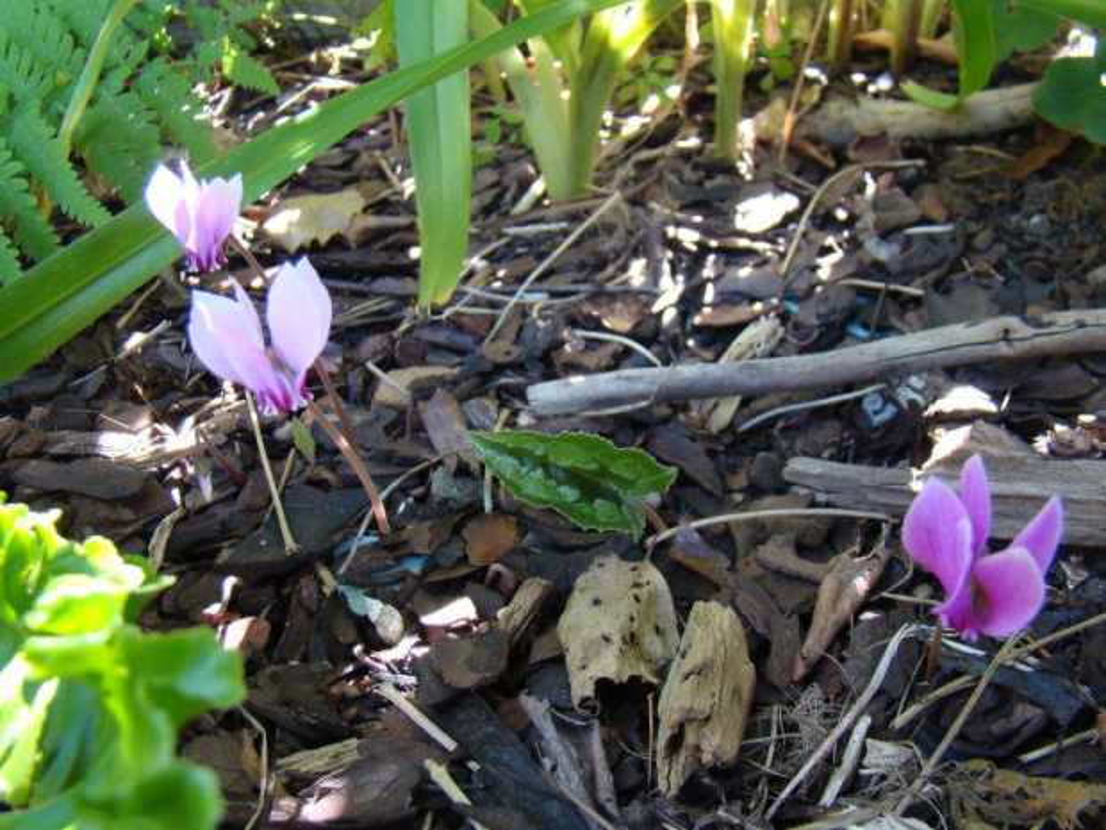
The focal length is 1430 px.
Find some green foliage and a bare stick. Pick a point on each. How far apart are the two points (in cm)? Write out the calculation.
Green foliage: at (575, 475), depth ≈ 27.9 cm
Bare stick: at (844, 720), depth ≈ 25.4 cm
Gap across the image ≈ 6.4 cm
Depth gap = 27.9 − 25.4 = 2.5 cm
Distance = √(gap across the image² + depth gap²) = √(6.4² + 2.5²) = 6.9 cm
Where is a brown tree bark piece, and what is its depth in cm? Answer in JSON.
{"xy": [705, 697], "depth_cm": 25.1}
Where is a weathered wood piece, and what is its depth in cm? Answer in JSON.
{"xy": [1001, 470], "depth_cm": 28.0}
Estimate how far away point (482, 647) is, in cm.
26.7
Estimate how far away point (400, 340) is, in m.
0.348
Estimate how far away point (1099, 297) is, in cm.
32.9
